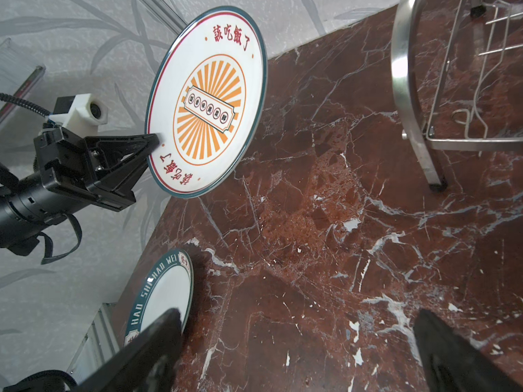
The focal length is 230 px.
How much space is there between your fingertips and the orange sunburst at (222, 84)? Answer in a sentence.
The distance separating the orange sunburst at (222, 84) from the fingertips is 9.4 in.

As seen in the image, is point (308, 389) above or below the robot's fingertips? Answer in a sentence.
In the image, point (308, 389) is below the robot's fingertips.

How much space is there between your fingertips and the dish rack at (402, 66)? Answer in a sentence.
The distance separating the dish rack at (402, 66) from the fingertips is 6.0 in.

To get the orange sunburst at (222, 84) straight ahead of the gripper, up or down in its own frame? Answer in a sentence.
To aim directly at the orange sunburst at (222, 84), the end effector must shift, in its own frame, up.

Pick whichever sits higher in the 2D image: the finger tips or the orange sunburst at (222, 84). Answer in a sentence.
The orange sunburst at (222, 84) is higher in the 2D image.

